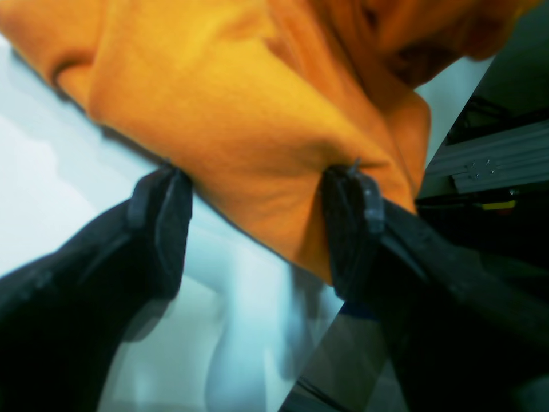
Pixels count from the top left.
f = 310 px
> Camera-to-point located at <230, 114> range?
94 mm
> How far away from the viewer does pixel <350, 209> sit?
83 mm
> Which lies at a shorter distance from the camera: pixel <330, 66> or pixel <92, 372>?
Pixel <92, 372>
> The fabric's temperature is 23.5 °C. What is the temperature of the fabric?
The fabric's temperature is 23.5 °C.
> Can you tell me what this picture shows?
Two dark gripper fingers are at a piece of orange fabric lying over a glossy white surface, with some dark equipment off to the right.
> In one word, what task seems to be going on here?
Folding
